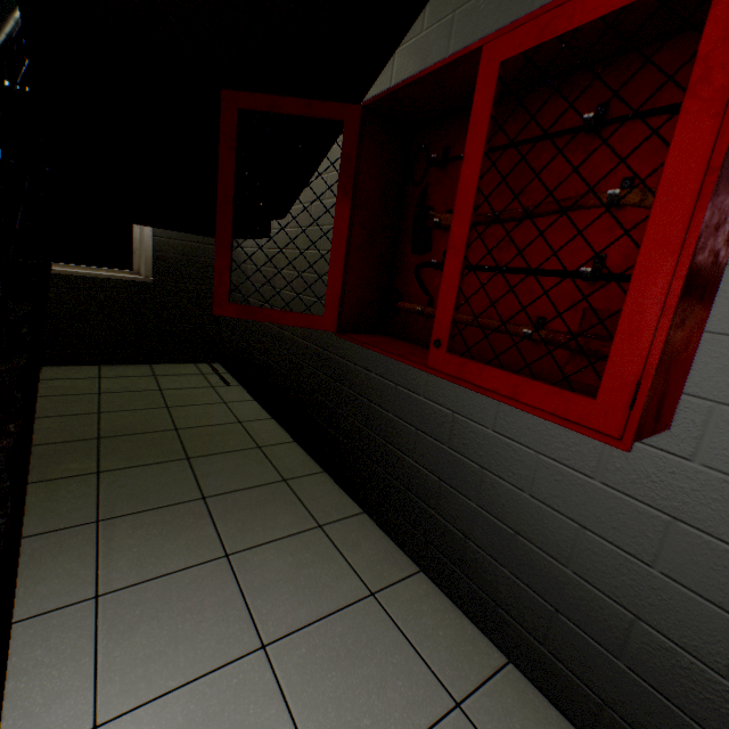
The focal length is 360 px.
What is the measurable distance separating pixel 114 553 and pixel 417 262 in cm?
195

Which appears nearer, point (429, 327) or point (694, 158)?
point (694, 158)

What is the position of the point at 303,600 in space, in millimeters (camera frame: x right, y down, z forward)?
(-260, 1007, 1553)

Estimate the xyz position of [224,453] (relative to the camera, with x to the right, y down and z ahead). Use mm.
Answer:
(-1012, 648, 2643)

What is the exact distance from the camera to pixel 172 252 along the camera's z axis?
14.1ft

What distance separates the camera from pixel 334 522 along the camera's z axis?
81.6 inches

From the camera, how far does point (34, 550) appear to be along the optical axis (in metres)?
1.62

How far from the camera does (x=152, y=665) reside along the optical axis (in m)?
1.23

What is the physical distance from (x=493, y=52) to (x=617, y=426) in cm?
110

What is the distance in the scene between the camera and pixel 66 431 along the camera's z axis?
105 inches

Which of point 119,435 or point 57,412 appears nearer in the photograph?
point 119,435

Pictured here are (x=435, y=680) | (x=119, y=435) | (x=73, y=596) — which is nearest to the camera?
(x=435, y=680)

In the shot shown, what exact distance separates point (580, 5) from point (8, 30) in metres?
2.11

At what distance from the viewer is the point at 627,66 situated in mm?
1046

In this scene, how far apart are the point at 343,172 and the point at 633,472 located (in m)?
1.58

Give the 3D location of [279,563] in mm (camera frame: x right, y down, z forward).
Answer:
(-404, 945, 1733)

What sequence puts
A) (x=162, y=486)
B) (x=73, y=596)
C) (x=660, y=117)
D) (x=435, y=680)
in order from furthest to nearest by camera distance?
1. (x=162, y=486)
2. (x=73, y=596)
3. (x=435, y=680)
4. (x=660, y=117)

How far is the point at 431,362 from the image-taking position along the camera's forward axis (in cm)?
130

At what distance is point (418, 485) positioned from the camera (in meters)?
1.81

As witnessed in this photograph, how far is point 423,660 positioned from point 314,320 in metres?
1.47

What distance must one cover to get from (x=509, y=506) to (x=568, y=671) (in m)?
0.54

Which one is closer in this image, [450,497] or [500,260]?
[500,260]

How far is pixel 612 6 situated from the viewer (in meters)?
0.82
